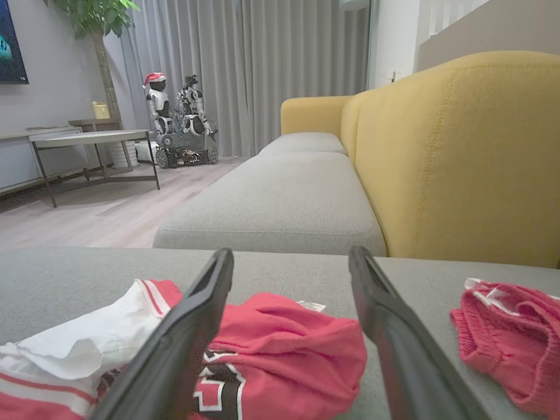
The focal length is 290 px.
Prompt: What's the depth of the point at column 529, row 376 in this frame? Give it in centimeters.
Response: 19.2cm.

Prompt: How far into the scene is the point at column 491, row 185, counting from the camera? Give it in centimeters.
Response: 48.5cm.

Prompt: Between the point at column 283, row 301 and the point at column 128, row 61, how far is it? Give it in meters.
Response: 4.478m.

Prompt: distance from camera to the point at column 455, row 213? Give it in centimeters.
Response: 51.3cm.

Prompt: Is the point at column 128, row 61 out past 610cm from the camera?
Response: No.

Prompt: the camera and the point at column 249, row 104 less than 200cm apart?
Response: No.

